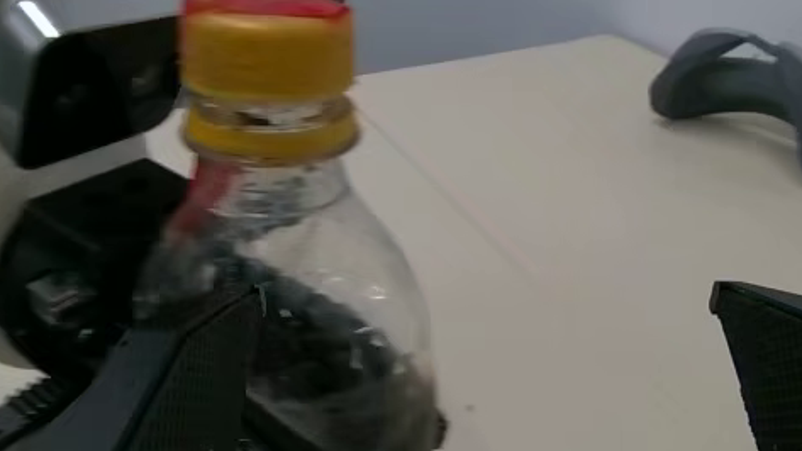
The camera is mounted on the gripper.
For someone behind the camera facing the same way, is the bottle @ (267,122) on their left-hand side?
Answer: Yes.
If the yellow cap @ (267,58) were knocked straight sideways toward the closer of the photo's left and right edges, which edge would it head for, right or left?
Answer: Left.
